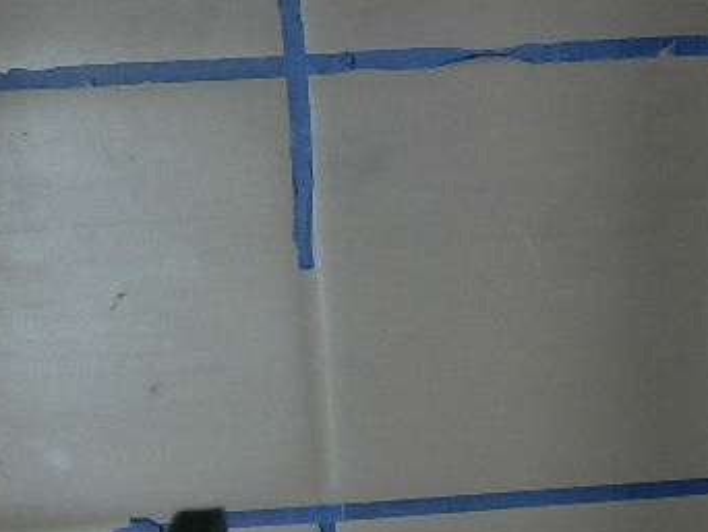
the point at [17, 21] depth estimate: 44 cm.
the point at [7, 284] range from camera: 48 cm.
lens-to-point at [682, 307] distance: 48 cm.
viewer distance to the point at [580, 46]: 43 cm.
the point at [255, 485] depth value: 52 cm.
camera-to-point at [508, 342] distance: 48 cm.
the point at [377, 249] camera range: 47 cm.
